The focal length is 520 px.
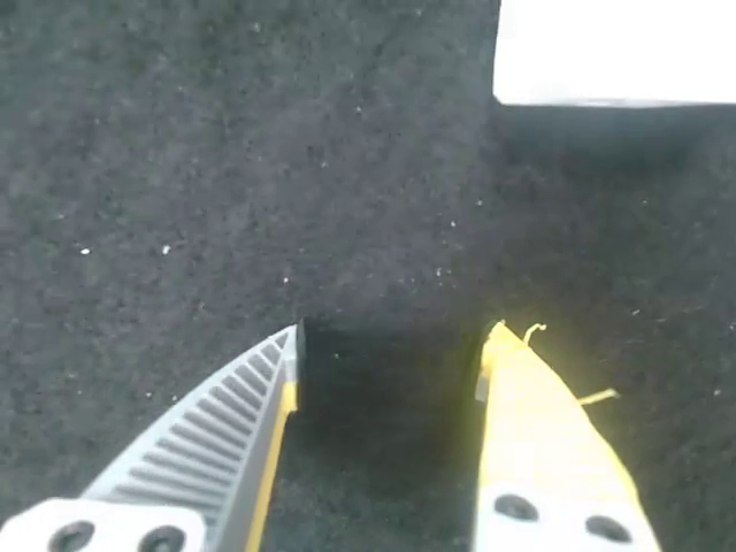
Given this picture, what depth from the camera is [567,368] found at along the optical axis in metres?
0.133

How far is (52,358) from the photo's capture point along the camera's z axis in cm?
11.9

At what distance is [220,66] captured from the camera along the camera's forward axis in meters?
0.108

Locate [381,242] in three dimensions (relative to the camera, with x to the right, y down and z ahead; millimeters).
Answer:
(6, -6, 120)

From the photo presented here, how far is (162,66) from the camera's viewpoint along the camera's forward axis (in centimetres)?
10.7

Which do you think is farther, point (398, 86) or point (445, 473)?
point (445, 473)

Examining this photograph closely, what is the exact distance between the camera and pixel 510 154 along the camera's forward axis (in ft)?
0.388

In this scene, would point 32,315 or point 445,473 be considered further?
point 445,473

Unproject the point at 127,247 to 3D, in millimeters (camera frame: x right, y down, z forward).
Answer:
(-50, -4, 115)

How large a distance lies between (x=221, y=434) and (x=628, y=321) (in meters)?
0.101

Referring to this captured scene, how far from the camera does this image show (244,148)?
0.112 meters

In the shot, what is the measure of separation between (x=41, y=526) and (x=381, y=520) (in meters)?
0.092

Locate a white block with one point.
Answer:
(610,52)

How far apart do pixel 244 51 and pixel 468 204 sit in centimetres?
5.9

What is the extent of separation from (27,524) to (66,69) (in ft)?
0.274

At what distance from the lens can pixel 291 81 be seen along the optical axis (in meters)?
0.110

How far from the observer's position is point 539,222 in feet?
0.404
